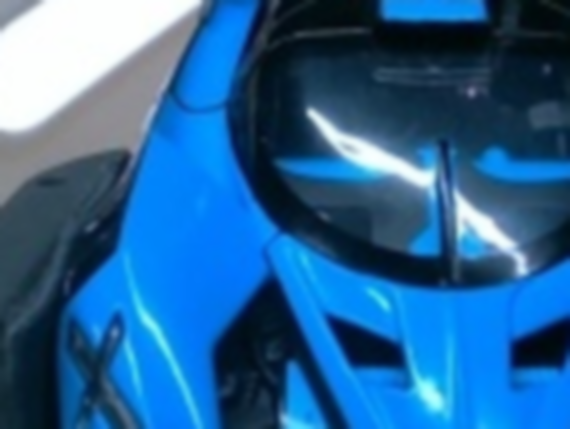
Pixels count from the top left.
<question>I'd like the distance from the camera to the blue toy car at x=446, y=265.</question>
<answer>About 7.1 centimeters</answer>
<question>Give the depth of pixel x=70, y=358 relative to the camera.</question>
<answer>About 7.3 centimeters</answer>
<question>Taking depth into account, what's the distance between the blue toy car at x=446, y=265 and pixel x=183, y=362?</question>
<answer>About 2.2 centimeters</answer>
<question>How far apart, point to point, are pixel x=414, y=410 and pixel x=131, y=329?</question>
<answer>About 2.3 centimeters</answer>
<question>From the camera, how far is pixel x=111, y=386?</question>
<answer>About 7.0 centimeters</answer>
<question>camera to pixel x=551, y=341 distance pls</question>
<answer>About 6.9 centimeters</answer>
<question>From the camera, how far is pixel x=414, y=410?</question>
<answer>About 6.6 centimeters</answer>
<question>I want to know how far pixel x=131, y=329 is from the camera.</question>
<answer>About 7.2 centimeters</answer>
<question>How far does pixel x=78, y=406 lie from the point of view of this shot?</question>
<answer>About 7.1 centimeters</answer>
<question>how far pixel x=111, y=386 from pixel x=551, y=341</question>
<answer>About 3.5 centimeters</answer>
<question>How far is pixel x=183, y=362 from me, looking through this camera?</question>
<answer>About 7.0 centimeters</answer>
